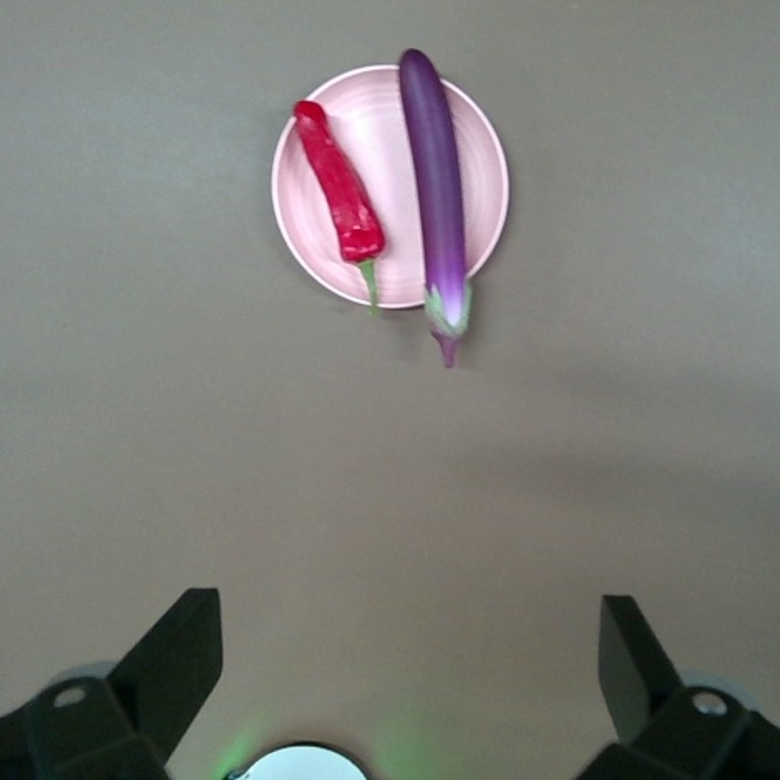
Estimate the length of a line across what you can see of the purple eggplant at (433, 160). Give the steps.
Physical size ≈ 23.8 cm
Edge pixels: (421, 52), (455, 352)
Size in the image = sqrt((455 - 421)^2 + (352 - 52)^2) = 302 px
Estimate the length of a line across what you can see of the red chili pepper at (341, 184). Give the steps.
Physical size ≈ 15.3 cm
Edge pixels: (312, 102), (376, 284)
Size in the image = sqrt((376 - 312)^2 + (284 - 102)^2) = 193 px
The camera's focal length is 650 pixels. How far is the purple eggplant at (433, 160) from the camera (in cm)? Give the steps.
Distance from the camera = focal length * physical size / size in the image = 650 * 23.8 / 302 = 51.2 cm
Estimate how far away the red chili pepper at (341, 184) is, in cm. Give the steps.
Distance from the camera = focal length * physical size / size in the image = 650 * 15.3 / 193 = 51.5 cm
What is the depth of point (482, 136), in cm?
54.5
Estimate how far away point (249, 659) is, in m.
0.65
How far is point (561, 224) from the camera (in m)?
0.58
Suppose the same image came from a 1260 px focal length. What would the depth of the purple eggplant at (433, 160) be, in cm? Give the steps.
Distance from the camera = focal length * physical size / size in the image = 1260 * 23.8 / 302 = 99.3 cm
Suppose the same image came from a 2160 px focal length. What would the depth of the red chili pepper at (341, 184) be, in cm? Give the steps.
Distance from the camera = focal length * physical size / size in the image = 2160 * 15.3 / 193 = 171.2 cm
